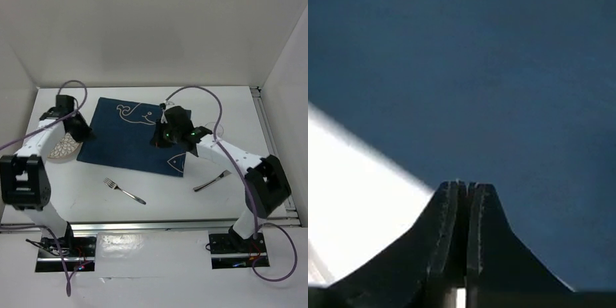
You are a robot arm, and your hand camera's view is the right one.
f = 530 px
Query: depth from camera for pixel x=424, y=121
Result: 26.3 cm
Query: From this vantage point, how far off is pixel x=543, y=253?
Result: 25.0 cm
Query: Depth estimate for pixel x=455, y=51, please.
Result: 24.6 cm
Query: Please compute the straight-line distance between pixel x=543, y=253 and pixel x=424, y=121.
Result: 8.7 cm
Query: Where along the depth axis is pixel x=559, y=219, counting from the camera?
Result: 24.2 cm
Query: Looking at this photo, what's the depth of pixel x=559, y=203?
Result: 24.0 cm
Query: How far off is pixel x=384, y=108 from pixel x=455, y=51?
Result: 5.2 cm
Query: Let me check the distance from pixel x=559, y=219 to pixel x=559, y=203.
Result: 0.8 cm
